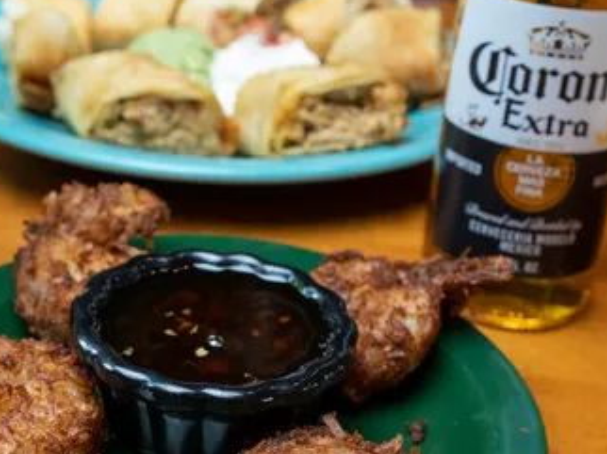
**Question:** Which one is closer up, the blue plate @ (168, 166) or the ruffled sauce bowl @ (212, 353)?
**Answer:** the ruffled sauce bowl

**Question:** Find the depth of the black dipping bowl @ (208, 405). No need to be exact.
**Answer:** 49 centimeters

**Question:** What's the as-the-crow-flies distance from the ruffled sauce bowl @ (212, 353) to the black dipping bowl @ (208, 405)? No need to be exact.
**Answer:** 3 centimeters

